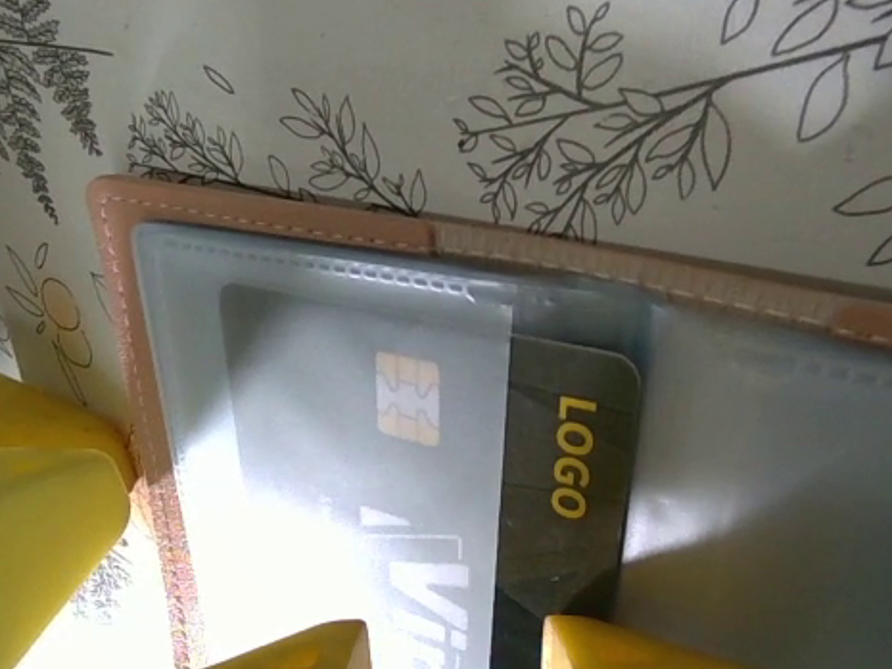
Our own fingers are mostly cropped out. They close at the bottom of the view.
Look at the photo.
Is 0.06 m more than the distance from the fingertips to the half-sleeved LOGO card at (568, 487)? Yes.
